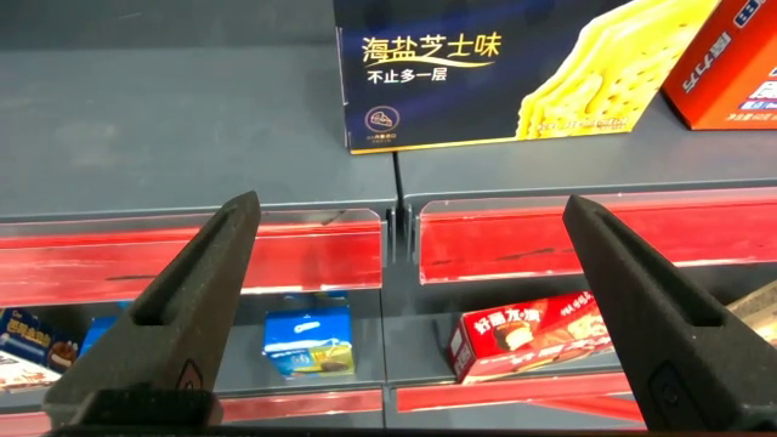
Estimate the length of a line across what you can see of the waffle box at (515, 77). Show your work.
Actual span ~ 15.4 cm
Endpoints: (341, 77), (664, 77)
Span in pixels = 664 - 341 = 323 px
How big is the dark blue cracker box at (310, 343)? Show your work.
Actual span ~ 9.7 cm
Endpoints: (263, 347), (351, 340)
Span in pixels = sqrt((351 - 263)**2 + (347 - 340)**2) = 88 px
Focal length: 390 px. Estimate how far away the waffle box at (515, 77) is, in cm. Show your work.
Depth = focal length * actual span / span in pixels = 390 * 15.4 / 323 = 18.6 cm
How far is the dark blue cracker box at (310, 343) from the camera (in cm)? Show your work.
Depth = focal length * actual span / span in pixels = 390 * 9.7 / 88 = 43.0 cm
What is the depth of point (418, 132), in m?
0.201
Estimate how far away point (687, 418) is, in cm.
7.2
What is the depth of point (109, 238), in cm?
19.0
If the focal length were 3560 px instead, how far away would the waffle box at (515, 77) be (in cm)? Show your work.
Depth = focal length * actual span / span in pixels = 3560 * 15.4 / 323 = 169.7 cm
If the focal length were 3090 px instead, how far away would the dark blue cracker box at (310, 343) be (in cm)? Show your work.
Depth = focal length * actual span / span in pixels = 3090 * 9.7 / 88 = 340.6 cm
